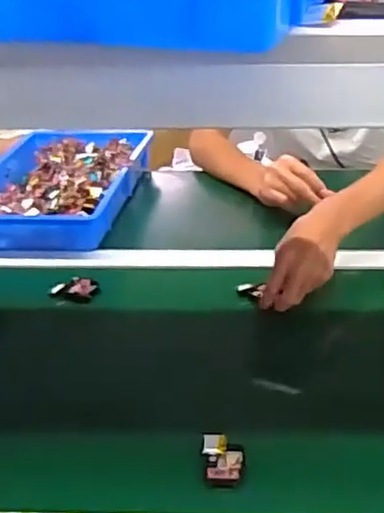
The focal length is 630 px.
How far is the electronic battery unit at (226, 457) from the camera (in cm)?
60.8
